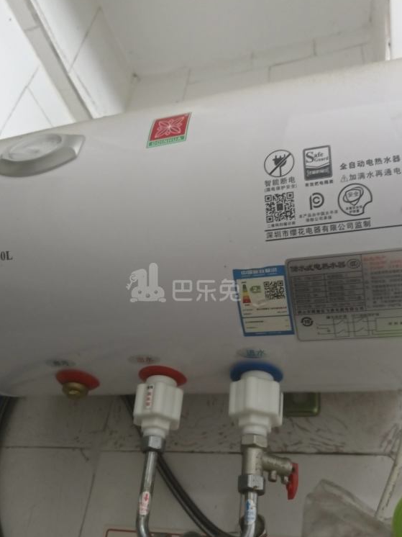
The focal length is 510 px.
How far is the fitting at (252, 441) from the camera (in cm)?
48.1
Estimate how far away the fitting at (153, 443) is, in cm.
51.1
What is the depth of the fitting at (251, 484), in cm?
45.6
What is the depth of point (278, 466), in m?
0.46
